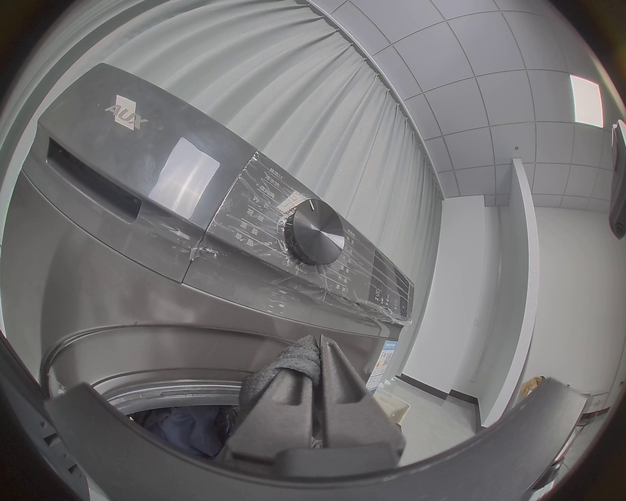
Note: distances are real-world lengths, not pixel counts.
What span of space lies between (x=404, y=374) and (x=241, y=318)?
2.699 m

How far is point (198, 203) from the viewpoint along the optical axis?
0.324ft

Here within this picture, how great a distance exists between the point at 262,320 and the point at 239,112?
79.4 centimetres

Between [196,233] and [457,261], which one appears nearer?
[196,233]

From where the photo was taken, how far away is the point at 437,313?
6.136 ft

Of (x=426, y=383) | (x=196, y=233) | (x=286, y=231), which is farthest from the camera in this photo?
(x=426, y=383)

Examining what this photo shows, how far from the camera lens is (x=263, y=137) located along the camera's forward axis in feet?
2.048

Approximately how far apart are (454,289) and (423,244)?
0.886 metres

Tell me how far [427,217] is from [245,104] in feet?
7.144

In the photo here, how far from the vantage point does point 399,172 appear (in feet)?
4.375

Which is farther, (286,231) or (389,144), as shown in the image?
(389,144)

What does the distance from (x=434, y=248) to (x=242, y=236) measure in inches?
104.65

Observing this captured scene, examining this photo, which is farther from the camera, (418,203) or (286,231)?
(418,203)

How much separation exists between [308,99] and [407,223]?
129.6 centimetres

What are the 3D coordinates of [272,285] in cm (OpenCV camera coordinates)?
(-3.5, 3.0, 14.0)

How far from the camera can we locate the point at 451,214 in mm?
2266

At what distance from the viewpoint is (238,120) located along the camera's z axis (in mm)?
548

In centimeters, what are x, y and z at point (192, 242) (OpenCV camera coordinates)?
(-8.3, -0.5, 10.2)

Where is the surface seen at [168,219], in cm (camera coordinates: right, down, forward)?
(-9.6, -2.0, 9.0)

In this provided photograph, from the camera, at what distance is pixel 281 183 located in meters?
0.147

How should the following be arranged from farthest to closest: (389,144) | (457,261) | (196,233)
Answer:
(457,261) > (389,144) > (196,233)

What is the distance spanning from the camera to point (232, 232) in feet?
0.373

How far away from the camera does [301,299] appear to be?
0.158 meters
